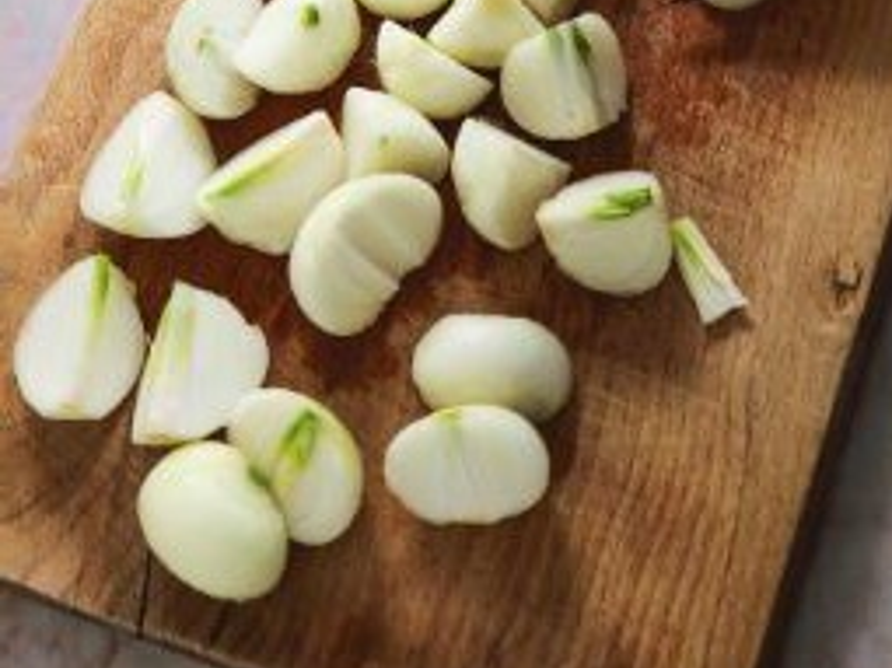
Teleop here, how wide is the white onion piece at (82, 344) so I can set the jaws? Tell me briefly.

Roughly 1.2 inches.

What depth would a depth sensor at the camera report for the white onion piece at (82, 344)? Tell me briefly.

Looks like 28.8 inches.

